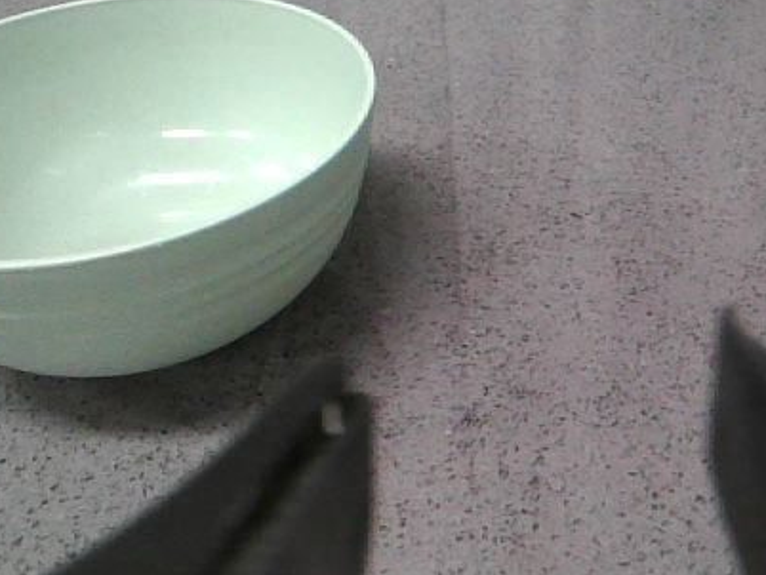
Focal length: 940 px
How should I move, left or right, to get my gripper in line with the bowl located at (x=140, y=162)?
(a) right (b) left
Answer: b
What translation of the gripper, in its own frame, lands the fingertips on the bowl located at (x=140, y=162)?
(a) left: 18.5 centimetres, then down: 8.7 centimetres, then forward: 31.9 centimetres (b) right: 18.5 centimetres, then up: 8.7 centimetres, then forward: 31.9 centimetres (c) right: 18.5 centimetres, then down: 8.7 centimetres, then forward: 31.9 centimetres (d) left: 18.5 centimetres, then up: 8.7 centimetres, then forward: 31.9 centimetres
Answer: a
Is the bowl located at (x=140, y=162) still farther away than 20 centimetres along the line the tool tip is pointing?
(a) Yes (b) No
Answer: a
